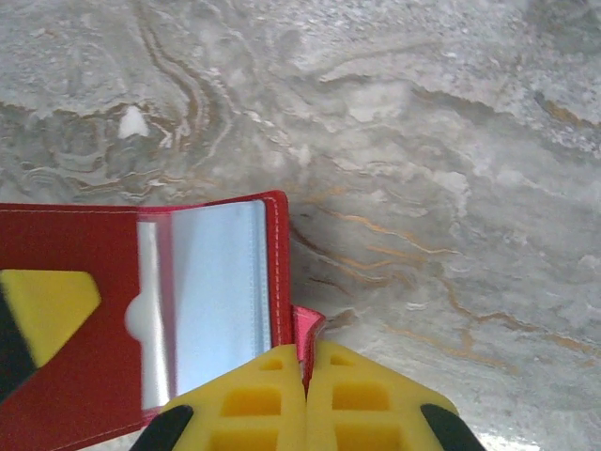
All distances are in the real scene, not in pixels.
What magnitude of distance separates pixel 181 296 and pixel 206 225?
0.034 metres

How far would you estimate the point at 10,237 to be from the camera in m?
0.139

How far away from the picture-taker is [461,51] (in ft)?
0.439

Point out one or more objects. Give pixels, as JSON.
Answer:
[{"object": "clear inner pocket", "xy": [221, 291]}]

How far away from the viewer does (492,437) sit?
5.11 inches

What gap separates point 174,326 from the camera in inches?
6.40

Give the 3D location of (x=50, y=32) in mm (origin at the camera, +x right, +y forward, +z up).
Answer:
(-157, 227, 121)

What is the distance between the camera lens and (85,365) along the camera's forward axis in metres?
0.148

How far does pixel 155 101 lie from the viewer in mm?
193

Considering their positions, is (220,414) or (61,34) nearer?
(220,414)

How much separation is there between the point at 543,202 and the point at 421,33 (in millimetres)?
77

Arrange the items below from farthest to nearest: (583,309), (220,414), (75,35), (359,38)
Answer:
(75,35) → (359,38) → (583,309) → (220,414)

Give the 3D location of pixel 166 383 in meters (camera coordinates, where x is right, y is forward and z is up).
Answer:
(-0.061, 0.163, -0.071)

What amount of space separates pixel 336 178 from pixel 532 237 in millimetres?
75

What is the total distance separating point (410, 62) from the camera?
141 millimetres

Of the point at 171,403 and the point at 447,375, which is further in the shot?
the point at 447,375

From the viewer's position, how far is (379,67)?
146mm

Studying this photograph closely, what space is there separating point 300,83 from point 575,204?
0.373 feet
